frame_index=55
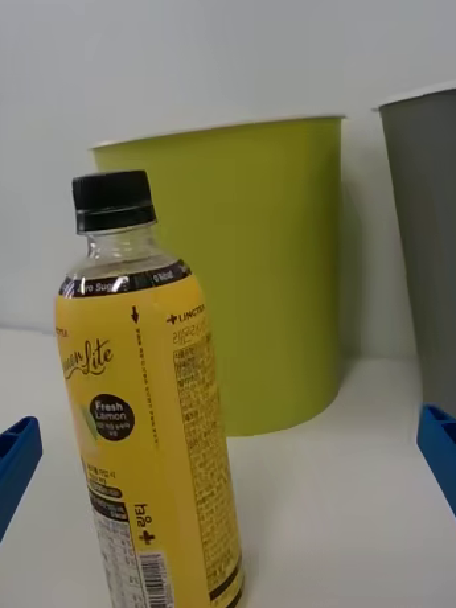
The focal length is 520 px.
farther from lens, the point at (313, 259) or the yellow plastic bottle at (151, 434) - The point at (313, 259)
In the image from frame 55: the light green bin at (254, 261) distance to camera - 14 inches
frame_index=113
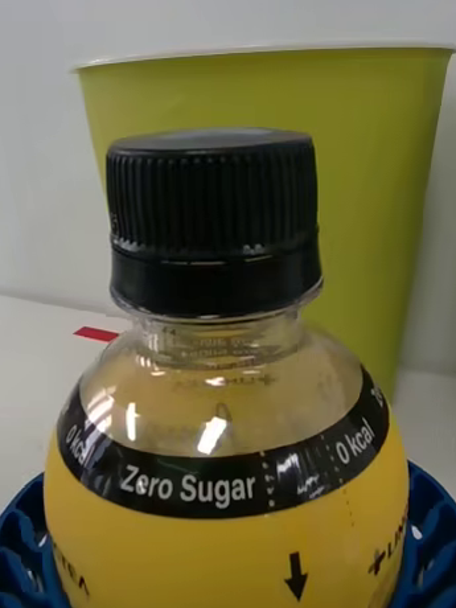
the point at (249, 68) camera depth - 8 inches
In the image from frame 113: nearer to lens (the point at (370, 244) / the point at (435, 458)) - The point at (370, 244)
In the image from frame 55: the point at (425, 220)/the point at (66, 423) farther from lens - The point at (66, 423)
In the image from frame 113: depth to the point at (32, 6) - 17 inches
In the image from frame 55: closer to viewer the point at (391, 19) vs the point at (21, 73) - The point at (391, 19)
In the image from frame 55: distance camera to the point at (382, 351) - 20 inches
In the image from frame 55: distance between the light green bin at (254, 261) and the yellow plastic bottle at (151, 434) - 7 inches
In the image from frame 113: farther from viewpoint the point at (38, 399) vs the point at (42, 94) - The point at (42, 94)
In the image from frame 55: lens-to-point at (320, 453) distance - 14 inches
